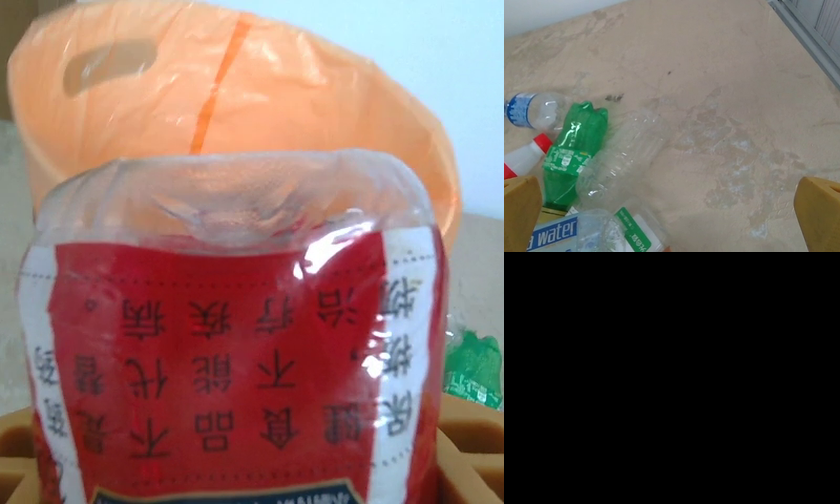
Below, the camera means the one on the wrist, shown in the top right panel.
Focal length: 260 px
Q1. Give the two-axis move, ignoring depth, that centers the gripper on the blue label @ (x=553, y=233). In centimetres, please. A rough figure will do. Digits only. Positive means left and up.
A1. +10, -13

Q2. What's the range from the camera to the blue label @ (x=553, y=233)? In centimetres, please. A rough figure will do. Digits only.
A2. 22

